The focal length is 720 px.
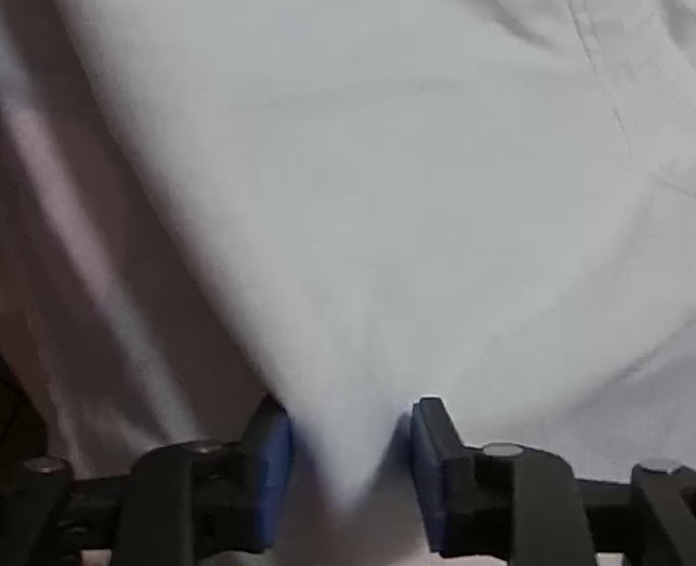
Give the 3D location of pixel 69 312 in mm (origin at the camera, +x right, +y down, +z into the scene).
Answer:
(-73, 8, 181)

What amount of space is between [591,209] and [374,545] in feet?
0.368

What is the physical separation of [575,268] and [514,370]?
0.037 m

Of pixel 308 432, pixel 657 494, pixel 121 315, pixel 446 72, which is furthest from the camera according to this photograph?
pixel 446 72

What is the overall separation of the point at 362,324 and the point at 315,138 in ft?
0.150

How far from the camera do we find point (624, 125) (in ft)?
0.701

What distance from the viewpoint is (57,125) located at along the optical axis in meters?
0.185

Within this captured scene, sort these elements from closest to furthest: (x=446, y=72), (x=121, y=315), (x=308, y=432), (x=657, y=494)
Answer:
(x=657, y=494) → (x=308, y=432) → (x=121, y=315) → (x=446, y=72)

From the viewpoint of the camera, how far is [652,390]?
21.8cm

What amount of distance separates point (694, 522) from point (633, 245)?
0.452 feet

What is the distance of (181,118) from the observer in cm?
15.2

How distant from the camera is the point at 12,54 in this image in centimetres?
18.9

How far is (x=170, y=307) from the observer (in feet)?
0.556

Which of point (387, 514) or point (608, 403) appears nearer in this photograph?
point (387, 514)

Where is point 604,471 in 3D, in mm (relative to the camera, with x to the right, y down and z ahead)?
(73, 55, 194)

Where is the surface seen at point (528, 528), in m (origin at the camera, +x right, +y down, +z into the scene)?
(0.020, 0.028, 0.076)

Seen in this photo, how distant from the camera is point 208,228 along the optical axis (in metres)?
0.147

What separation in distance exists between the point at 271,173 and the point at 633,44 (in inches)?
5.61

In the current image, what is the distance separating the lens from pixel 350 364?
154 mm

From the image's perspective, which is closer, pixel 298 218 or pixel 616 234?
pixel 298 218

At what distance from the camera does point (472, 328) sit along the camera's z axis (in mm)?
176

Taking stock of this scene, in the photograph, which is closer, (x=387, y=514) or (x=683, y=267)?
(x=387, y=514)

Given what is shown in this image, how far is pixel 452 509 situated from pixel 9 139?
0.510 feet
